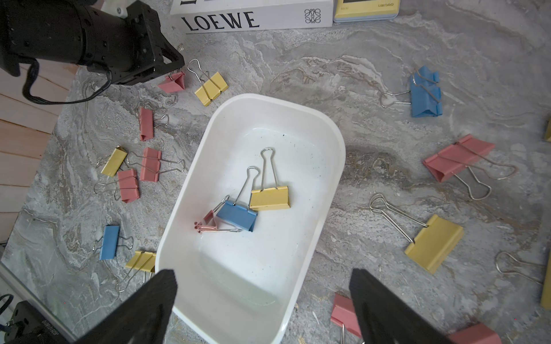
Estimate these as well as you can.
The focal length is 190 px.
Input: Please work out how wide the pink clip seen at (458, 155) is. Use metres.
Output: 0.027
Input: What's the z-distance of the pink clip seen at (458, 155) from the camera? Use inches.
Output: 7.9
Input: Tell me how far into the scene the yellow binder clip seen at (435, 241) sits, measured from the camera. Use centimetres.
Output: 19.5
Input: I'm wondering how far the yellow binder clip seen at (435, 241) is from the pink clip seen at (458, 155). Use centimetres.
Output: 8.7
